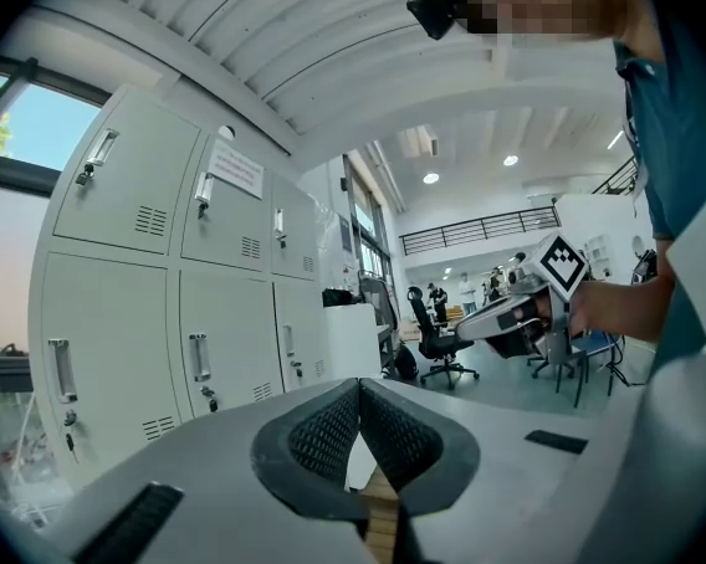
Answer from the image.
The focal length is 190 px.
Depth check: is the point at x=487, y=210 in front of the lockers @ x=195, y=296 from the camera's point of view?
no
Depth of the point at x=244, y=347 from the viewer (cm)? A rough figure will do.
~47 centimetres
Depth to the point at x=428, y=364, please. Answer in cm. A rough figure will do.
~271 centimetres
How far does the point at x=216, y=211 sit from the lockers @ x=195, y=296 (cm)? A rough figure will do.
~25 centimetres
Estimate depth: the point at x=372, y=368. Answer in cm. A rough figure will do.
~116 centimetres
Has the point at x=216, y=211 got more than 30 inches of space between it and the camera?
no
